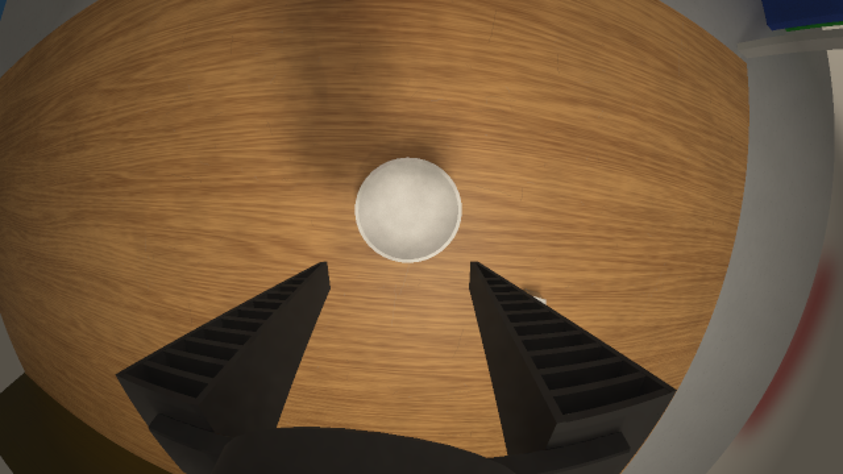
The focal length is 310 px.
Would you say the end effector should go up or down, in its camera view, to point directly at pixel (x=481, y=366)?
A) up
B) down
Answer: B) down
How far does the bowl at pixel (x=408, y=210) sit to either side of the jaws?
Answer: right 1 millimetre
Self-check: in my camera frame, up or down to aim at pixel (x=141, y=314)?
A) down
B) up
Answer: A) down
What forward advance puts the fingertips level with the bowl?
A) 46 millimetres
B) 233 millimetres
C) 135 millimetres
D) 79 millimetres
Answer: C) 135 millimetres
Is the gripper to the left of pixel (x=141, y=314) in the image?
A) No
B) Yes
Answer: A) No
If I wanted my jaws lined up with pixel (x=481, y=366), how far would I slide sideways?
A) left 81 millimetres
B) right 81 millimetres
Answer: B) right 81 millimetres
